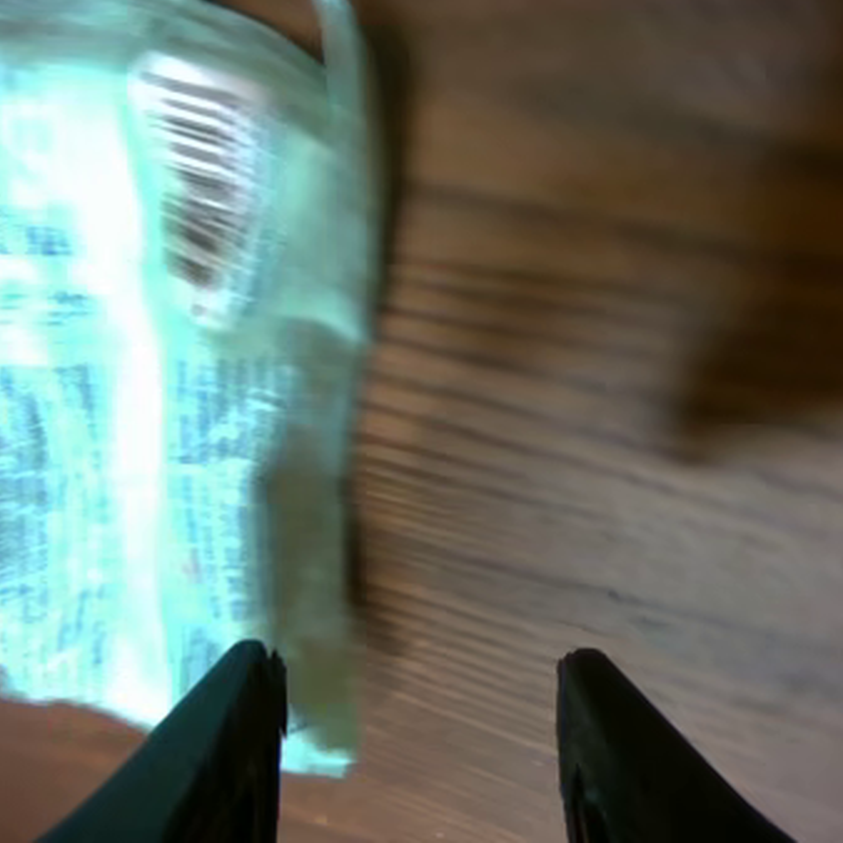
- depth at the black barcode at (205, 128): 8.8 centimeters
